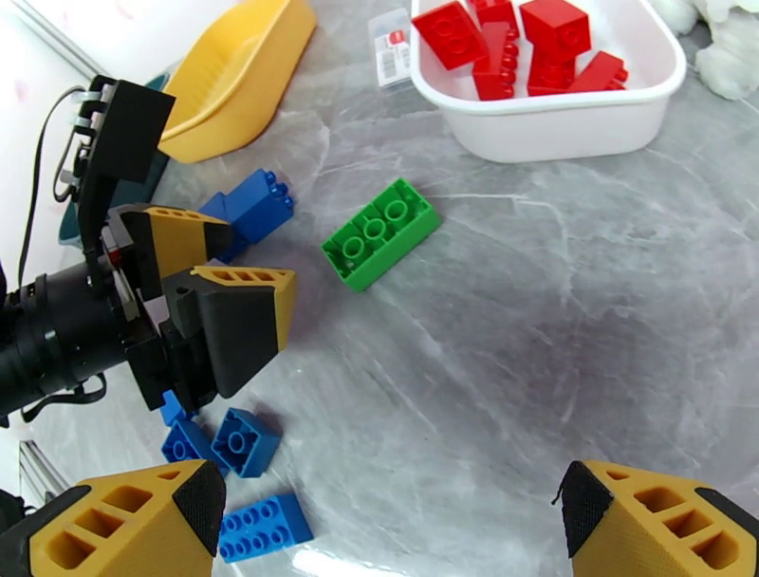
[request] If this image were displayed mirrored, would the small blue brick seen at (x=185, y=443) show up on the right or left half?
[reply] right
[request] Once the photo is flipped left to right, which side of the frame holds the small blue brick seen at (x=185, y=443), left or right?
[reply] right
